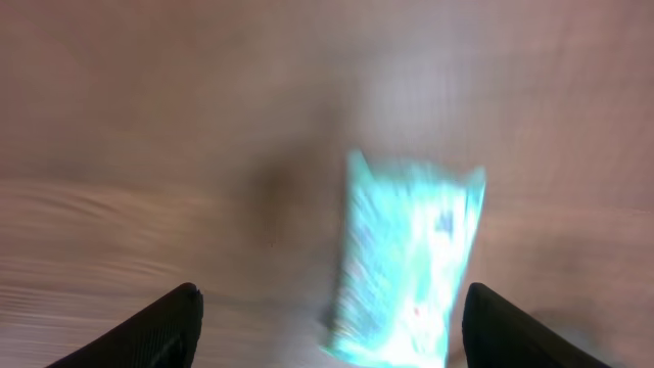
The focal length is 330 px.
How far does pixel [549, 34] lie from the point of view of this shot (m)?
It's roughly 0.22m from the lens.
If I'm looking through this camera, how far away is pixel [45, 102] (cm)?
The depth is 25cm.
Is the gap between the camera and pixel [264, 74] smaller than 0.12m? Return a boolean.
false
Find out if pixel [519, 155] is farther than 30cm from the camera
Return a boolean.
false
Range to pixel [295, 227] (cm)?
Roughly 24cm from the viewpoint.
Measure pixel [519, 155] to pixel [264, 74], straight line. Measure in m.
About 0.18m.
